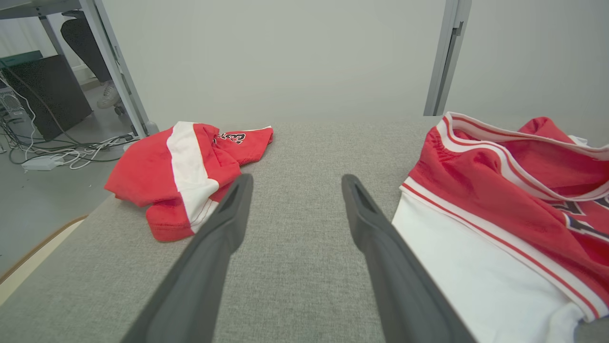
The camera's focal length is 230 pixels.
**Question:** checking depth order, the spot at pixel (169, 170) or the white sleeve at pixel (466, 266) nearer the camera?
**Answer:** the white sleeve at pixel (466, 266)

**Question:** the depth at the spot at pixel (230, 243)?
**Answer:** around 3 inches

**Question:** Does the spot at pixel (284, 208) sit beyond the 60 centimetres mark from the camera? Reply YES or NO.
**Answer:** NO

